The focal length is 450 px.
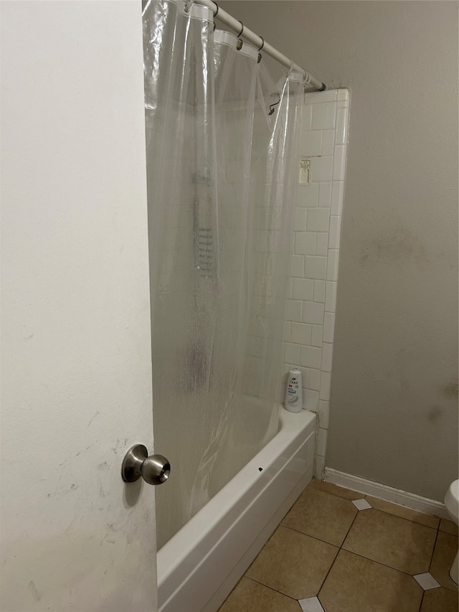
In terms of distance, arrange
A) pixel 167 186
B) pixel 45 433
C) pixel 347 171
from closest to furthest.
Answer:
pixel 45 433 → pixel 167 186 → pixel 347 171

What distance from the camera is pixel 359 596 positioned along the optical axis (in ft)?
5.14

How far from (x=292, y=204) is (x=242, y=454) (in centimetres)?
99

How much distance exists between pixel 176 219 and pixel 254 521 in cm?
114

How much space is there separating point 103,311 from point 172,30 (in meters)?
0.85

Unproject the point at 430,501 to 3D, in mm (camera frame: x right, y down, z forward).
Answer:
(880, 856, 1973)

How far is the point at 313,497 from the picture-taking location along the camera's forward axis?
82.7 inches

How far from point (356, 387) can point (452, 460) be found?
48cm

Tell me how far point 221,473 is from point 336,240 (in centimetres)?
108

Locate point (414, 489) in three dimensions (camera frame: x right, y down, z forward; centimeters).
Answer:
(82, 82, 200)

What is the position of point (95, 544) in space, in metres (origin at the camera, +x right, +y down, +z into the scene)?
(-0.20, 0.35, 0.66)

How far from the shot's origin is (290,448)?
1.91 m

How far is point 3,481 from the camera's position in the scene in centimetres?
50

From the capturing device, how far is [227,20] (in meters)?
1.28

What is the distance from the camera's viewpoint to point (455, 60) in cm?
164

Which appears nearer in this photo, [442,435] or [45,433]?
[45,433]

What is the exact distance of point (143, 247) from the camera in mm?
676

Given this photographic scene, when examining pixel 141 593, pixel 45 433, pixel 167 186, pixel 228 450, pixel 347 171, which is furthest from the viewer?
pixel 347 171

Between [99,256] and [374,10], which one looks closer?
[99,256]

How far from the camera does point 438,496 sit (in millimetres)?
1957

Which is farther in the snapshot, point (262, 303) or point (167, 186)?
point (262, 303)

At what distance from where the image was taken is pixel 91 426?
62cm

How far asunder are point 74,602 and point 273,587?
3.89 ft
